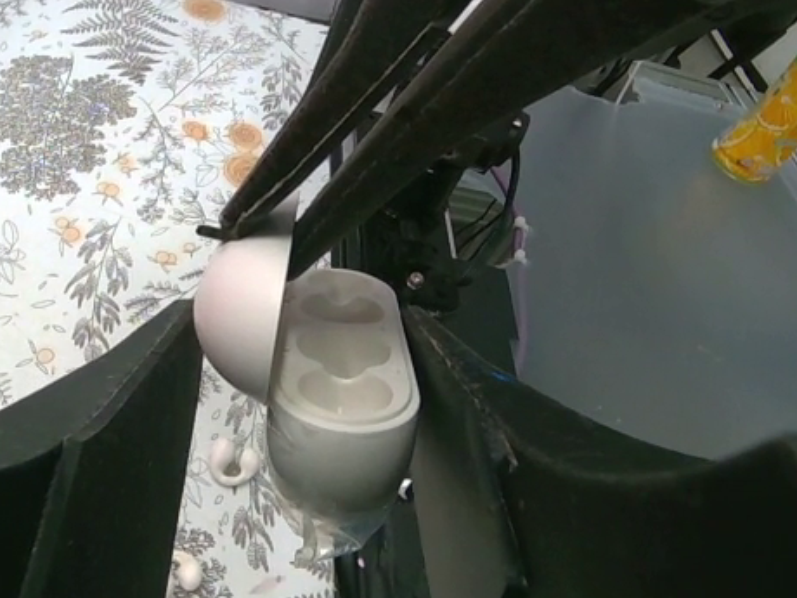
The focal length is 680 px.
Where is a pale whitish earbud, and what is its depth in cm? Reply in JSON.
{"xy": [222, 455], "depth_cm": 36.5}
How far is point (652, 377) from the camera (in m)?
0.49
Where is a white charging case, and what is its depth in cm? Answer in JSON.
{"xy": [314, 349], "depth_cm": 11.8}
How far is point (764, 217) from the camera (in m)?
0.67
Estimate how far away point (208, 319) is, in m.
0.10
